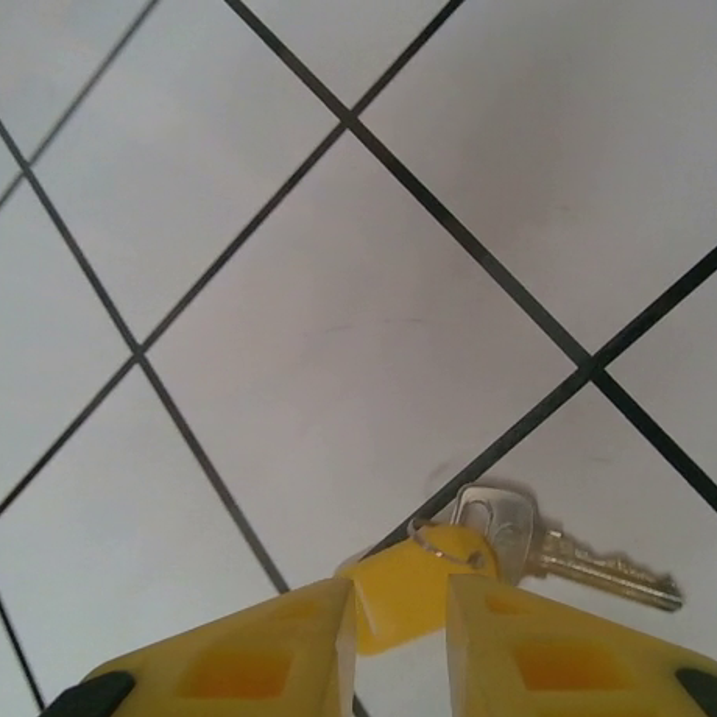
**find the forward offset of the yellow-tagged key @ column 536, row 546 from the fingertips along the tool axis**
4.2 cm

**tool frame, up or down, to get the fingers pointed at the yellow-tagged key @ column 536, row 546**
down

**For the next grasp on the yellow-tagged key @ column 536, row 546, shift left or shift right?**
right

